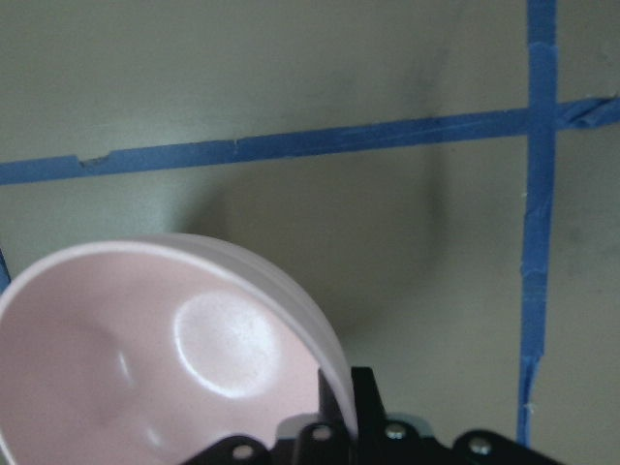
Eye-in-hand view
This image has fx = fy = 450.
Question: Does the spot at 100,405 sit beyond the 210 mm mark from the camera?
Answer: No

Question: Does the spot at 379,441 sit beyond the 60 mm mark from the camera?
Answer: Yes

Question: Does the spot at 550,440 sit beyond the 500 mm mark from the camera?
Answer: No

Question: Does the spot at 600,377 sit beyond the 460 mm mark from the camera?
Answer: No

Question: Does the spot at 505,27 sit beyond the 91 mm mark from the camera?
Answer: Yes

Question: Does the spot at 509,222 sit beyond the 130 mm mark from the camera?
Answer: Yes

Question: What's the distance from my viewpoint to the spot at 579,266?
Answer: The camera is 180 mm from the spot at 579,266.

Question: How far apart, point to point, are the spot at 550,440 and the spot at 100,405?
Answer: They're about 195 mm apart.

